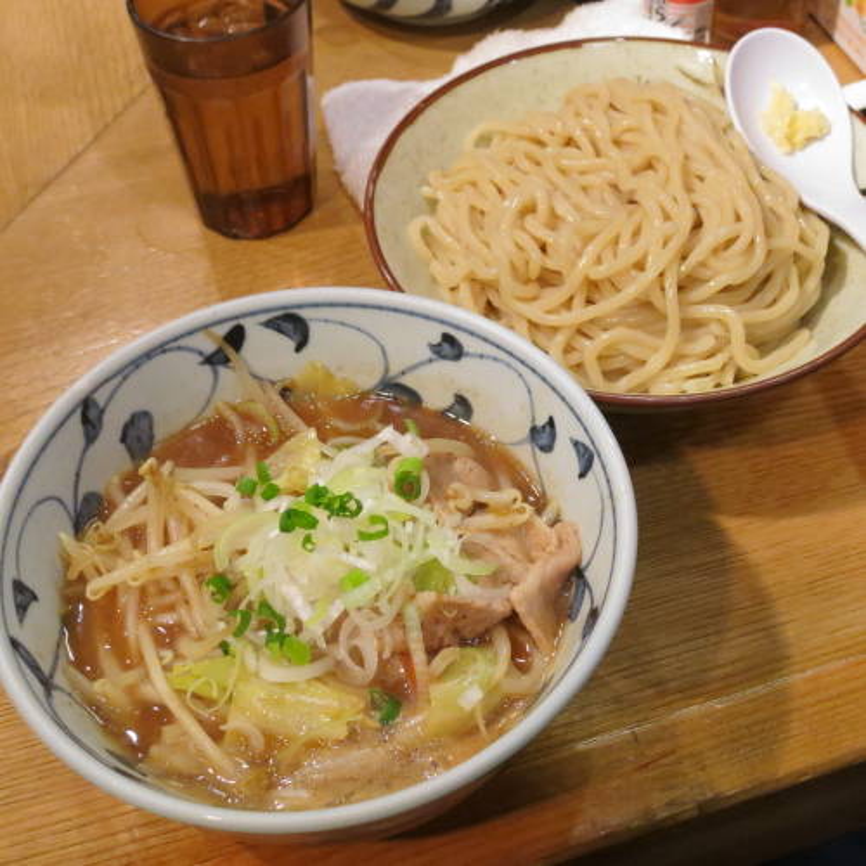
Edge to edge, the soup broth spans 0.16 meters.
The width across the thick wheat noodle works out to 0.17 meters.
